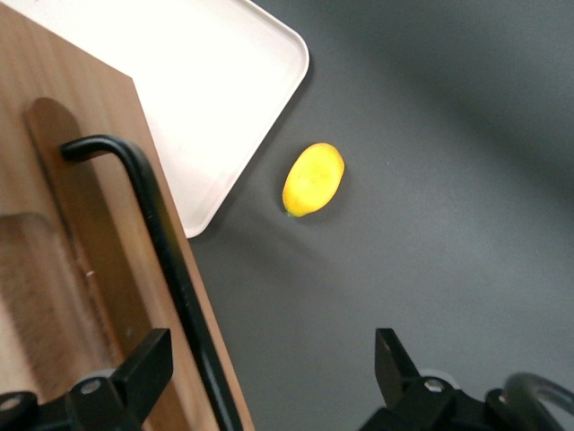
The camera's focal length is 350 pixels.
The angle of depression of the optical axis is 81°.
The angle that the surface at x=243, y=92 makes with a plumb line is 90°.
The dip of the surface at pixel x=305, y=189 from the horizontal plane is 2°.
